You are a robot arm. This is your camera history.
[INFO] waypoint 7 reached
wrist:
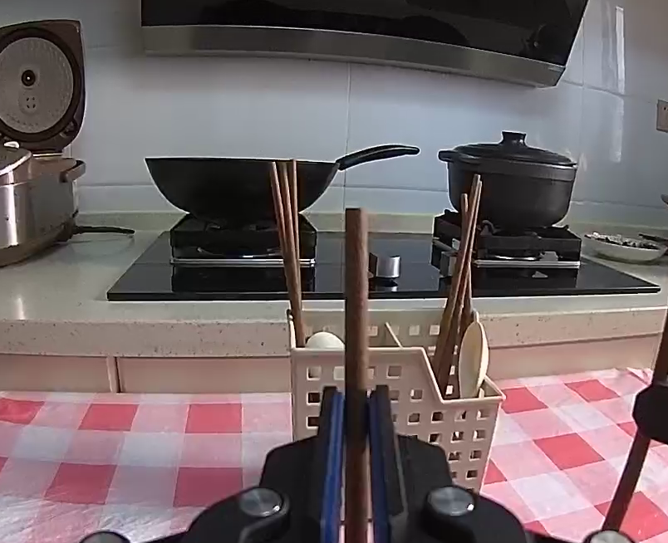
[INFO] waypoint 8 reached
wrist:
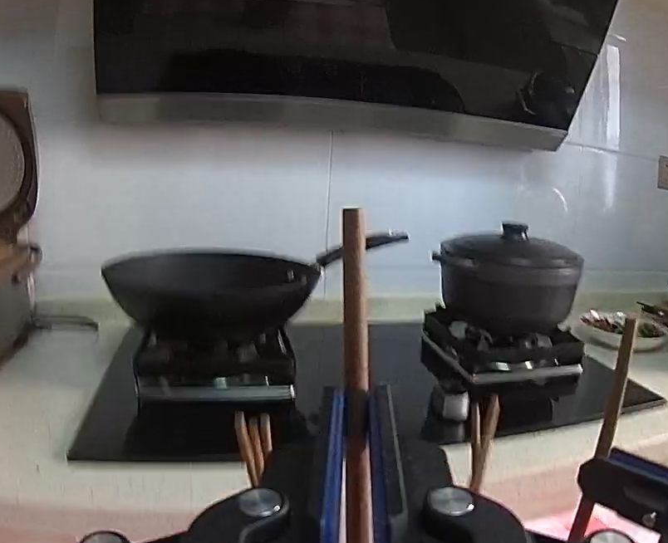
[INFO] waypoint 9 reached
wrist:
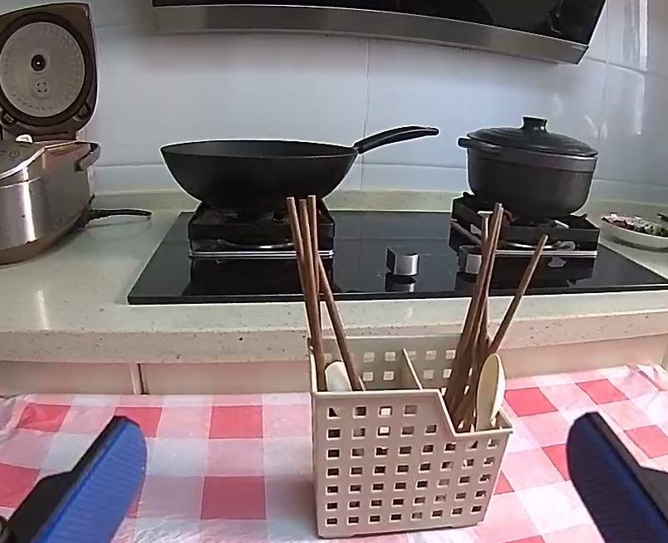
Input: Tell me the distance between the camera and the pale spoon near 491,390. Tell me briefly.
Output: 37.2cm.
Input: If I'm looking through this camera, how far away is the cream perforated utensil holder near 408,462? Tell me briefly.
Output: About 34.9cm.
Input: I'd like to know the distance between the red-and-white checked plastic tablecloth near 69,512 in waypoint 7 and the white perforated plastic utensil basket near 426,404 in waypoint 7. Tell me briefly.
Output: Close to 28.6cm.
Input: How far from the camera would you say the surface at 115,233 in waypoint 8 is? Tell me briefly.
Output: About 92.5cm from the camera.
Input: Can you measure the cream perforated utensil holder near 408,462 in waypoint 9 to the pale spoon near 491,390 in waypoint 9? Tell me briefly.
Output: ~8.5cm
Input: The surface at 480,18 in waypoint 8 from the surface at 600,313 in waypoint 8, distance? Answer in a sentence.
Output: I get 67.4cm.
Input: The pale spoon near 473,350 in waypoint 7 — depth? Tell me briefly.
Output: Looks like 36.8cm.
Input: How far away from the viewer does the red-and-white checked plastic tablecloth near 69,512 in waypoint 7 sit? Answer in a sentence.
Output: That's 32.9cm.
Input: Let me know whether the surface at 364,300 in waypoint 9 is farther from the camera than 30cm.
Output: Yes.
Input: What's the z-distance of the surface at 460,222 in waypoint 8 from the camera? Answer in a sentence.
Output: The camera is 107.1cm from the surface at 460,222 in waypoint 8.
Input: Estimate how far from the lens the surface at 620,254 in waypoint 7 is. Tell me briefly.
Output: Around 92.2cm.
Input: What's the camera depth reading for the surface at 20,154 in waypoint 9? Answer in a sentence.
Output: It's roughly 65.2cm from the lens.
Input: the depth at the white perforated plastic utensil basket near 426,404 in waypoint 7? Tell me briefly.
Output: 32.8cm.
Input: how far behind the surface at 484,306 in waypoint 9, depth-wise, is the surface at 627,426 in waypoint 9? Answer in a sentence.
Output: The surface at 627,426 in waypoint 9 is farther by 10.3cm.
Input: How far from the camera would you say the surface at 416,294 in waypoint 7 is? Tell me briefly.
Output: 62.8cm.
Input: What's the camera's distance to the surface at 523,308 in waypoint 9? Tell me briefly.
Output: About 60.1cm.
